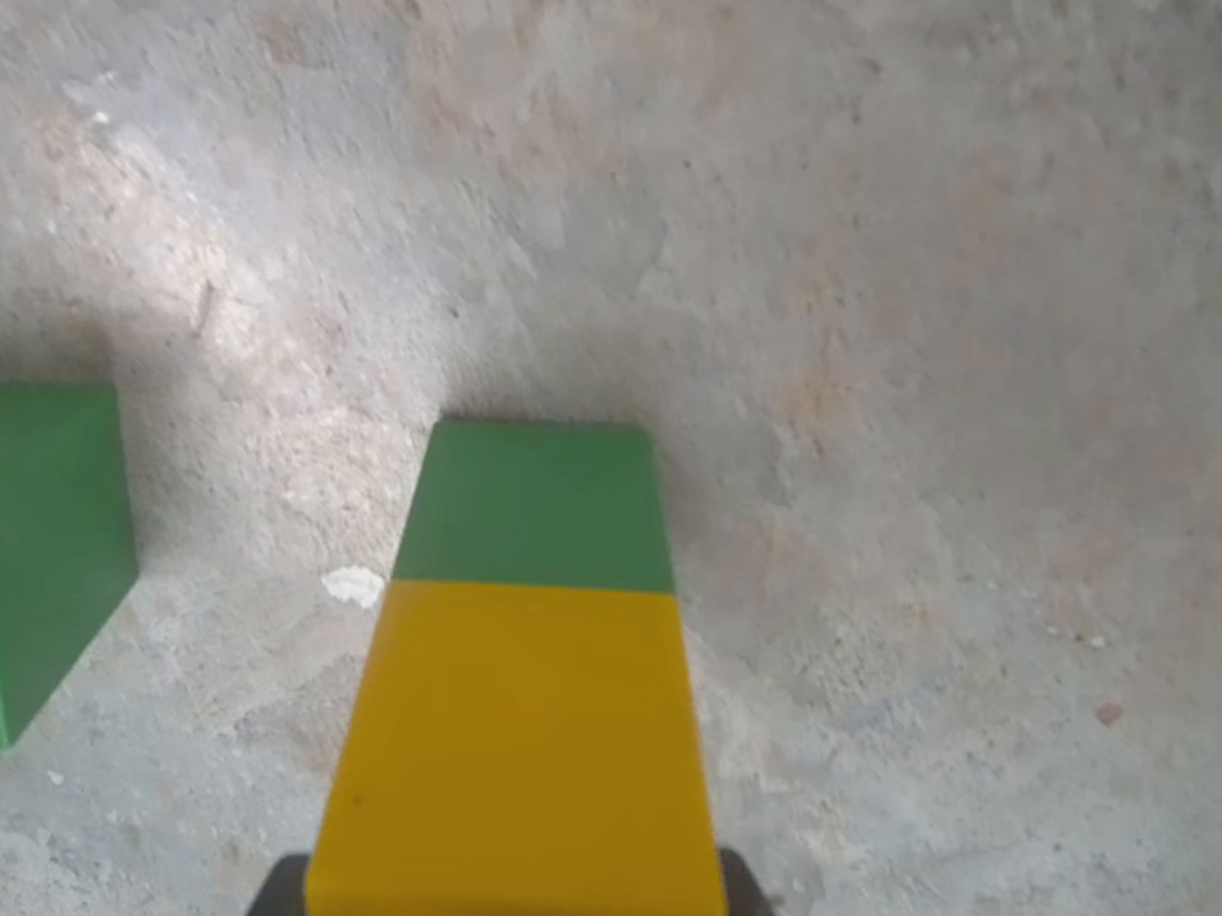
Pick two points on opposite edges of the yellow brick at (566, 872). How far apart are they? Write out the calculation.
True span ≈ 3.2 cm
Edges: (308, 872), (717, 872)
Span in the image = 717 - 308 = 409 px
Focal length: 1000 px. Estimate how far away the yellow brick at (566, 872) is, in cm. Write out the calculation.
Depth = focal length × true span / span in the image = 1000 × 3.2 / 409 = 7.8 cm
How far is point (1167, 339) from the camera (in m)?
0.131
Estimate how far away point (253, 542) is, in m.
0.150
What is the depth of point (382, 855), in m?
0.078
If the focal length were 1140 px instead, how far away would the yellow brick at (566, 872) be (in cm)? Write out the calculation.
Depth = focal length × true span / span in the image = 1140 × 3.2 / 409 = 8.9 cm
